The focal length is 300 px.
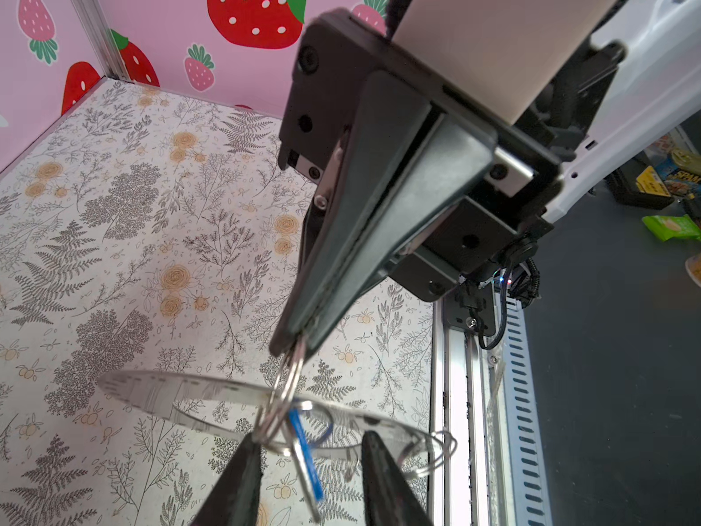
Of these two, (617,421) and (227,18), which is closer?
(617,421)

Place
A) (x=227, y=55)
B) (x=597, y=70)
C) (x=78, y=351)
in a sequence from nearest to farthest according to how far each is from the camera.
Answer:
1. (x=597, y=70)
2. (x=78, y=351)
3. (x=227, y=55)

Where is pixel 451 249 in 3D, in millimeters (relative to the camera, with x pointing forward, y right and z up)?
(138, 43, 5)

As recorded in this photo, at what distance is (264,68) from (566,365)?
27.62 inches

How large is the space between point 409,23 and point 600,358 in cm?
52.8

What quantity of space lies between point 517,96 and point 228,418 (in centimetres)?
36.4

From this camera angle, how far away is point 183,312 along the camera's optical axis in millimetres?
373

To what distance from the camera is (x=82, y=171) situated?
456 millimetres

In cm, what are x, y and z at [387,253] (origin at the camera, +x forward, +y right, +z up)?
(8.2, 0.9, 0.2)

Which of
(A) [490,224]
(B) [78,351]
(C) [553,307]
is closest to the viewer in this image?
(A) [490,224]

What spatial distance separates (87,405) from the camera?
0.975 ft

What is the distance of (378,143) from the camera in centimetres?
8.7

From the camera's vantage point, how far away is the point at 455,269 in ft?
0.464

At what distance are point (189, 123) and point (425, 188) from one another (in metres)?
0.628

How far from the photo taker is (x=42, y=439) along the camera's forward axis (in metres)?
0.273

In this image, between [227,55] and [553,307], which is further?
[227,55]

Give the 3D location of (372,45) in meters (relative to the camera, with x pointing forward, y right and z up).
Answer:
(0.098, 0.006, 0.064)

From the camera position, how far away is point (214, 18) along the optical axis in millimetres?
544

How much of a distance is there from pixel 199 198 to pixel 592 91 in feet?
1.571

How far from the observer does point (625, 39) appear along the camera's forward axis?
0.682 ft

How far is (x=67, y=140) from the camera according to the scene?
0.482 meters

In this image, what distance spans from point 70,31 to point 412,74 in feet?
2.605

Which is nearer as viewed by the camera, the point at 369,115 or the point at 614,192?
the point at 369,115
